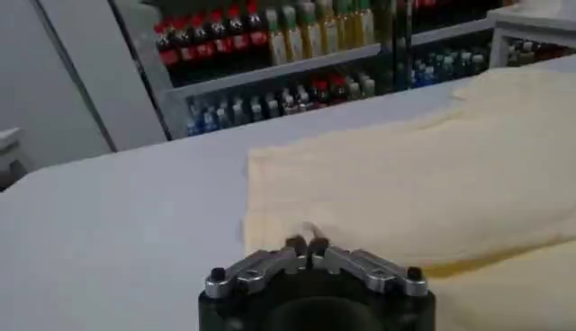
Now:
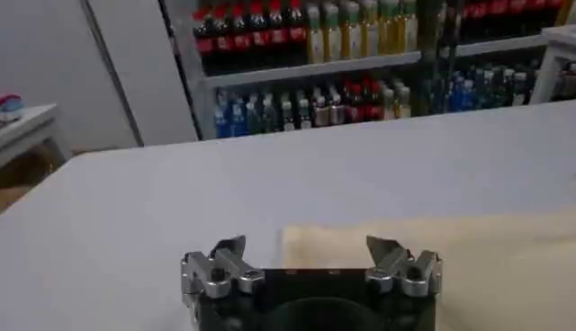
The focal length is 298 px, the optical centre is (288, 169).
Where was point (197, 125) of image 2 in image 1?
[170, 137]
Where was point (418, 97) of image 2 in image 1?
[383, 88]
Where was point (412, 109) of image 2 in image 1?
hidden
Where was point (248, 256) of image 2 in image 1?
[181, 239]
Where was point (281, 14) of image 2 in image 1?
[240, 20]
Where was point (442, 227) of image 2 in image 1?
[361, 193]
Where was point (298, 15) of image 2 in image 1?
[257, 20]
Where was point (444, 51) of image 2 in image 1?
[400, 41]
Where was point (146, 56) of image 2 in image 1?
[117, 74]
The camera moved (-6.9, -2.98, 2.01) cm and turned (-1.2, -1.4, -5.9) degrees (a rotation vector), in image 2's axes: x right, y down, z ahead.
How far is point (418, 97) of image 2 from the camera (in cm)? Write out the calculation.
Same point in image 1: (383, 88)
Lens distortion: small
Corrected for the turn = (383, 88) rotated by (1.2, 1.4, 5.9) degrees = (400, 91)
Parallax in x = 400 − 418 = -18 px
Pixels from centre = 400 − 288 = 112 px
Depth = (focal length × move right − pixels from centre × move ahead) ÷ parallax = (298 × (-6.9) − 112 × 2.01) ÷ (-18) = (-2056.2 − 225.12) ÷ (-18) = -2281.32 ÷ (-18) = 126.7 cm
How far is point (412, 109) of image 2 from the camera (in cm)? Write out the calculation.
Same point in image 1: hidden, so can't triangulate
Depth ≈ 129.4 cm
